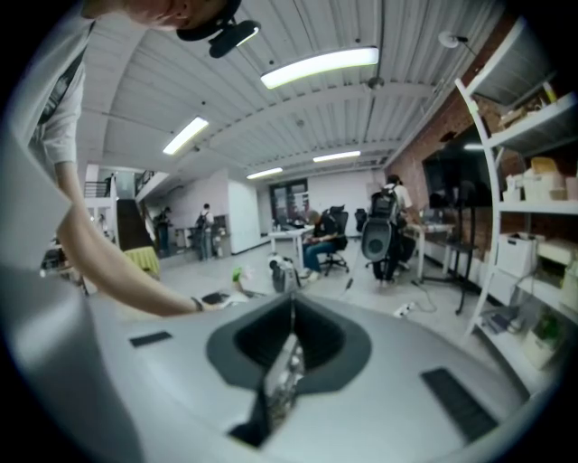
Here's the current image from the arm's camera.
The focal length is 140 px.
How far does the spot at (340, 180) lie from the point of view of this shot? Roughly 461.4 centimeters from the viewpoint.
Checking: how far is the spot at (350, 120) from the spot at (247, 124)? About 204.3 centimeters, straight-line.
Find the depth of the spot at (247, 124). Depth: 199.8 centimeters.
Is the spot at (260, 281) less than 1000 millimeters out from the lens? no
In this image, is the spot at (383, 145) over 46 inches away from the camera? yes
